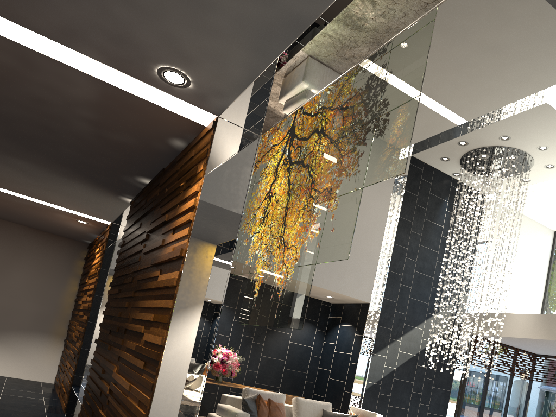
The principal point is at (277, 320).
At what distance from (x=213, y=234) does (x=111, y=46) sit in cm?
113

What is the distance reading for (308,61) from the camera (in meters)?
2.24

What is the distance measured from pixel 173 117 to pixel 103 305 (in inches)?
167

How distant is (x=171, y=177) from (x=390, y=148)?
1706mm

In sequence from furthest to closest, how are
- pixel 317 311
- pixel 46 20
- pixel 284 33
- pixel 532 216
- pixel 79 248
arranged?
pixel 532 216 > pixel 317 311 > pixel 79 248 > pixel 46 20 > pixel 284 33

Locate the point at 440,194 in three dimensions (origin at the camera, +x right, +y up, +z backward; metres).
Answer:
(3.41, 2.67, -9.84)

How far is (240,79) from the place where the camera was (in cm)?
251

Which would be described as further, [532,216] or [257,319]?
[532,216]

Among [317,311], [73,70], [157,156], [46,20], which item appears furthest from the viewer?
[317,311]

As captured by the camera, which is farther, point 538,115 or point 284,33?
point 538,115

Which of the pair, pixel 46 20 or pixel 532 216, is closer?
pixel 46 20

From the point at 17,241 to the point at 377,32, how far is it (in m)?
8.53

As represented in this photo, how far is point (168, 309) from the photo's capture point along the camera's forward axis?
294cm

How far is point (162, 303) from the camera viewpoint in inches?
119

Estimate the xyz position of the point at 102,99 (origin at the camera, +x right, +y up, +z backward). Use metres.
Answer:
(-1.15, 1.45, -3.07)

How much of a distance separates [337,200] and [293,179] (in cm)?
98

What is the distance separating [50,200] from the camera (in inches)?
246

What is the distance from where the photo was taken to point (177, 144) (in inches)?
139

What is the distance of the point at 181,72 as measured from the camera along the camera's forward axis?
256 centimetres

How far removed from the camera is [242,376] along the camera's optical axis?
30.4 ft

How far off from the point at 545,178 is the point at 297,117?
6.67 meters

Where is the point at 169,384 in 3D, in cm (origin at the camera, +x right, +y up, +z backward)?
(-67, -39, -287)

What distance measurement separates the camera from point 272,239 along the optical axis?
15.7 feet
